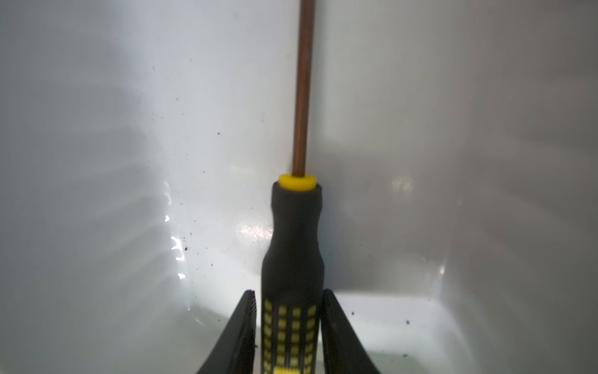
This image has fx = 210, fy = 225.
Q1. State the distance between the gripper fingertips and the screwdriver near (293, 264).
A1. Roughly 2.4 cm

